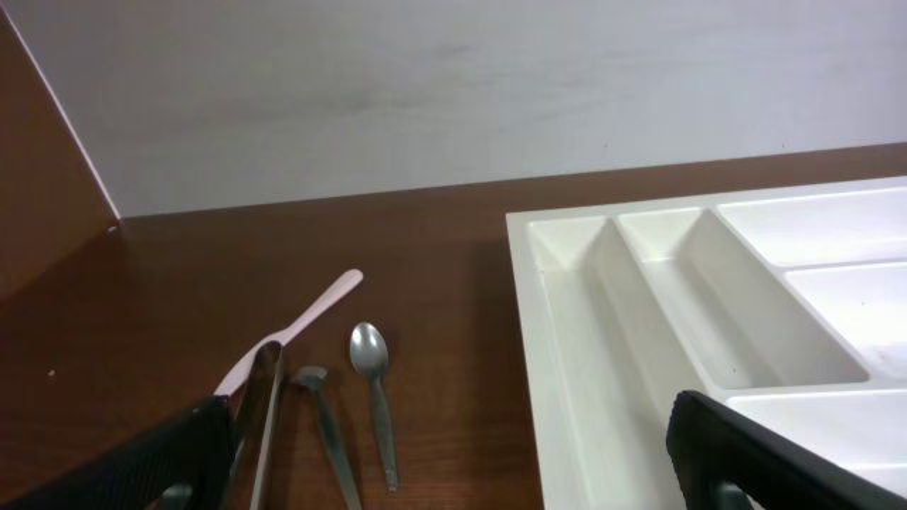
Are your fingers closer to the white tray at pixel (x=726, y=295) or the spoon at pixel (x=366, y=342)?
Answer: The spoon
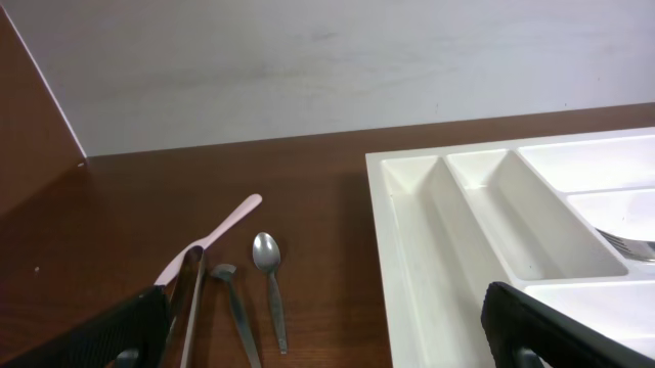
Are your fingers closer to the spoon at pixel (x=264, y=245) or the white tray at pixel (x=489, y=209)?
Answer: The spoon
